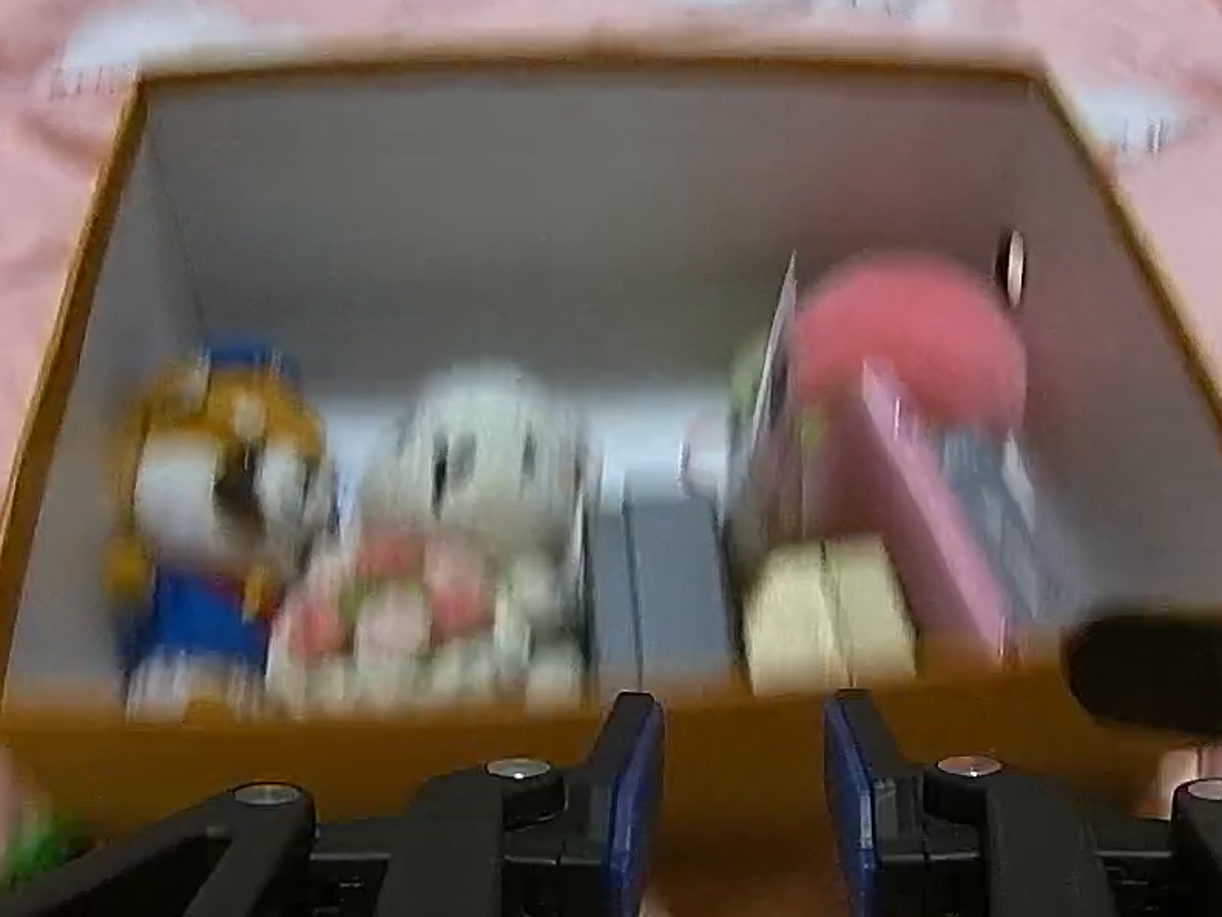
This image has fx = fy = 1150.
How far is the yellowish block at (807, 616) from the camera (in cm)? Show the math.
True size ≈ 3.9 cm
Edges: (743, 626), (905, 603)
Size in the image = sqrt((905 - 743)^2 + (626 - 603)^2) = 164 px
Distance = focal length * true size / size in the image = 1150 * 3.9 / 164 = 27.3 cm
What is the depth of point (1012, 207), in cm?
36.1
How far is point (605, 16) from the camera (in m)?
0.549
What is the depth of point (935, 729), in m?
0.233
